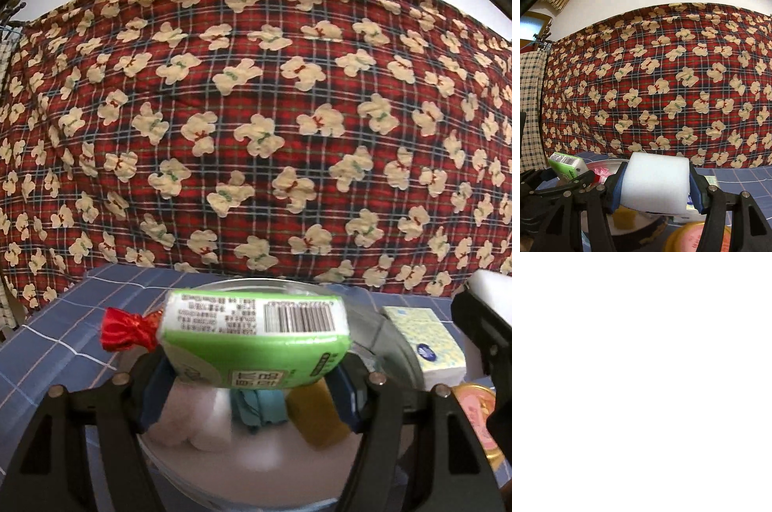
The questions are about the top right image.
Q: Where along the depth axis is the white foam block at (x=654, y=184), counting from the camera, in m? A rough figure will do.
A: I'd estimate 0.09m.
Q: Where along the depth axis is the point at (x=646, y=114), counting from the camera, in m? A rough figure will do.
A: I'd estimate 0.43m.
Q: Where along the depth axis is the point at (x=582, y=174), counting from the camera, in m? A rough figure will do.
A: I'd estimate 0.13m.
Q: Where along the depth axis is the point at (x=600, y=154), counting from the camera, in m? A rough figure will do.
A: I'd estimate 0.54m.
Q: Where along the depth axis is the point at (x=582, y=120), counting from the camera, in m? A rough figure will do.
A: I'd estimate 0.53m.
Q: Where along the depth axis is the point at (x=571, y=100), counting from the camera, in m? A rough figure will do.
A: I'd estimate 0.53m.
